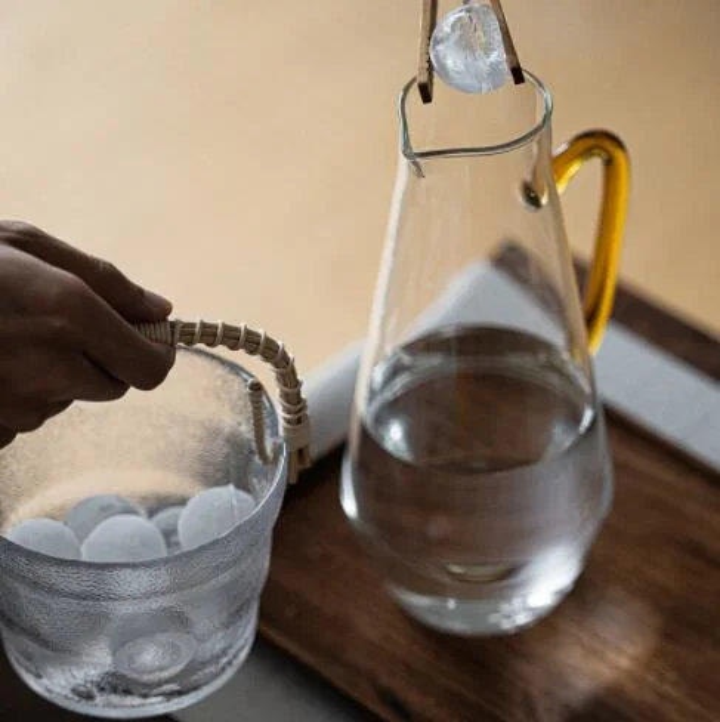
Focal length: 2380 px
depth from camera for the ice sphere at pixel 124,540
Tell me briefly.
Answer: 43.1 in, roughly.
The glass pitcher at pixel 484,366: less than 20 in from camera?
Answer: No
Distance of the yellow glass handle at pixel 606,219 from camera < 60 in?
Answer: Yes
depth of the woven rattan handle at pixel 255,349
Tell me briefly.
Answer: Close to 41.1 in.
